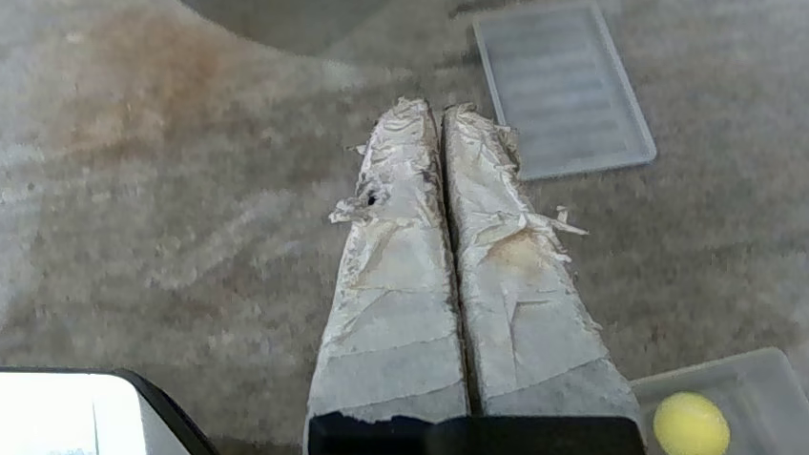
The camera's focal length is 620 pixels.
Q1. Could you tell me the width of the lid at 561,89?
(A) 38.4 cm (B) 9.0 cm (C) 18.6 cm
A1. (C)

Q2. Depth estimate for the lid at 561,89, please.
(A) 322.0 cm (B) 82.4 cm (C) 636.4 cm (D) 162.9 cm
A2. (B)

